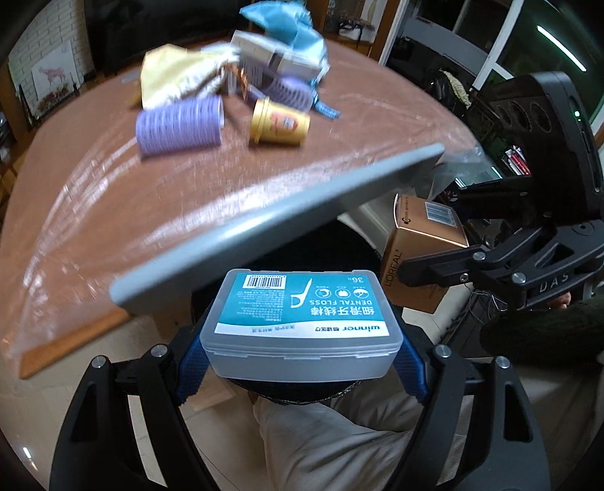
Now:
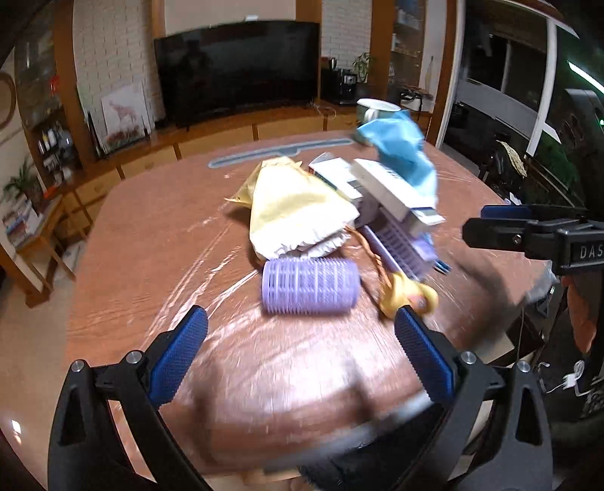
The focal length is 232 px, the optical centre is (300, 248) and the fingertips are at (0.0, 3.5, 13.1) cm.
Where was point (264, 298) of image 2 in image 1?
[139, 139]
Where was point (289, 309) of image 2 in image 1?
[159, 144]
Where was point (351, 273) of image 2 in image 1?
[212, 102]
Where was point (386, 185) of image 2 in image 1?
[256, 43]
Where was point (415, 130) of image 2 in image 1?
[298, 8]
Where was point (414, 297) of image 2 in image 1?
[277, 116]
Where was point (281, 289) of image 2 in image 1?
[150, 125]
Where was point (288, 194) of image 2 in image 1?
[170, 63]
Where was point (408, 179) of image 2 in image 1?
[289, 44]
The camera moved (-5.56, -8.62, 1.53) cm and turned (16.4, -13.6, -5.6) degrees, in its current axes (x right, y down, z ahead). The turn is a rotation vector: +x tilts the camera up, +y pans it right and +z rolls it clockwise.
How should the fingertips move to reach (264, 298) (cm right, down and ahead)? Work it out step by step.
Same point in image 1: (139, 139)
Lens distortion: too large to triangulate
Depth ≈ 16.1 cm
Right of the camera = (x − centre x) × depth ÷ focal length = (264 − 300) × 16.1 ÷ 232 = -2.5 cm
Down from the camera = (y − centre y) × depth ÷ focal length = (298 − 248) × 16.1 ÷ 232 = 3.5 cm
Offset = (right, down, depth) − fingertips = (-2.5, 3.5, 16.1) − (0.0, 3.5, 13.1) = (-2.5, 0.0, 3.0) cm
Between the fingers? no
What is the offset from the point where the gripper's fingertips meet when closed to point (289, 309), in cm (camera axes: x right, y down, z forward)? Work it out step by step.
Same point in image 1: (159, 144)
Lens distortion: too large to triangulate
Depth ≈ 16.3 cm
Right of the camera = (x − centre x) × depth ÷ focal length = (289 − 300) × 16.3 ÷ 232 = -0.8 cm
Down from the camera = (y − centre y) × depth ÷ focal length = (309 − 248) × 16.3 ÷ 232 = 4.3 cm
Offset = (right, down, depth) − fingertips = (-0.8, 4.3, 16.3) − (0.0, 3.5, 13.1) = (-0.8, 0.8, 3.2) cm
Between the fingers? no
